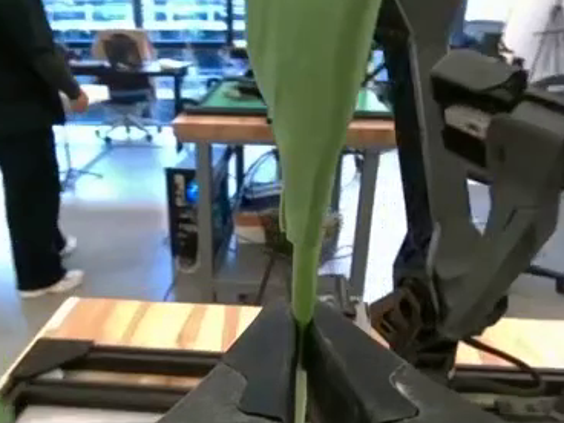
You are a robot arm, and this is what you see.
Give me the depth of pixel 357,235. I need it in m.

Somewhere near 1.788 m.

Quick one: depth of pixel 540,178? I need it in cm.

The depth is 17.7 cm.

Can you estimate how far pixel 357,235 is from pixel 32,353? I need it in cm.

141.3 cm

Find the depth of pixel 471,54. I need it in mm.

212 mm or so.

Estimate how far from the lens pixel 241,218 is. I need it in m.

Approximately 2.285 m.

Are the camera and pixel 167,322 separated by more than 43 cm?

Yes.

